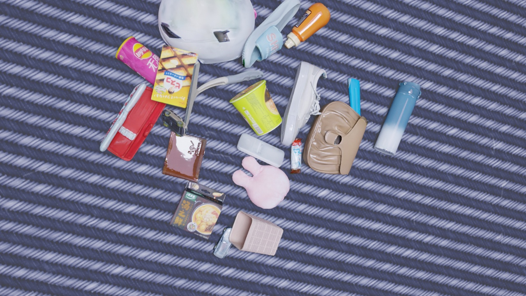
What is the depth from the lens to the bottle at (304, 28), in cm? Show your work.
Edge pixels: (285, 47), (326, 7)
Actual size across the view: about 15.9 cm
Size in the image = sqrt((326 - 285)^2 + (47 - 7)^2) = 57 px
Focal length: about 380 px
Depth = focal length * actual size / size in the image = 380 * 15.9 / 57 = 106.0 cm
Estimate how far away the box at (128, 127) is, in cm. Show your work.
Edge pixels: (152, 88), (112, 153)
Actual size across the view: about 19.5 cm
Size in the image = sqrt((152 - 112)^2 + (153 - 88)^2) = 76 px
Depth = focal length * actual size / size in the image = 380 * 19.5 / 76 = 97.5 cm
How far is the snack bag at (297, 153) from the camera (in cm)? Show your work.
Edge pixels: (297, 138), (295, 173)
Actual size across the view: about 9.9 cm
Size in the image = sqrt((297 - 295)^2 + (173 - 138)^2) = 35 px
Depth = focal length * actual size / size in the image = 380 * 9.9 / 35 = 107.5 cm
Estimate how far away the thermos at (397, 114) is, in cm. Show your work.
Edge pixels: (412, 82), (383, 152)
Actual size across the view: about 22.2 cm
Size in the image = sqrt((412 - 383)^2 + (152 - 82)^2) = 76 px
Depth = focal length * actual size / size in the image = 380 * 22.2 / 76 = 111.0 cm
